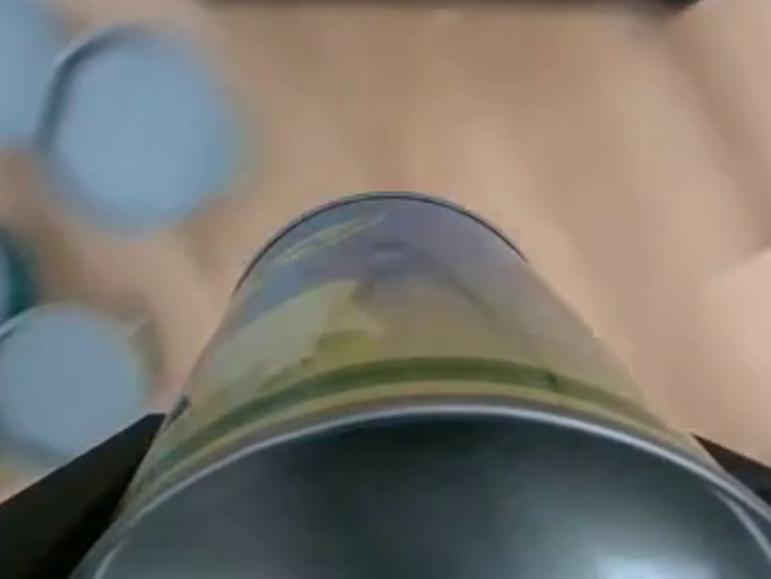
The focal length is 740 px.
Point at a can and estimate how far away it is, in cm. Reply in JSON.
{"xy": [425, 536], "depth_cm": 6.6}
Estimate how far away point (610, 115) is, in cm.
31.2
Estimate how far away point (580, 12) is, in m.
0.307
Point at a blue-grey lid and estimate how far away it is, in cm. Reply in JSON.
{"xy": [142, 142], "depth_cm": 24.3}
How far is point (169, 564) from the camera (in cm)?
6.6
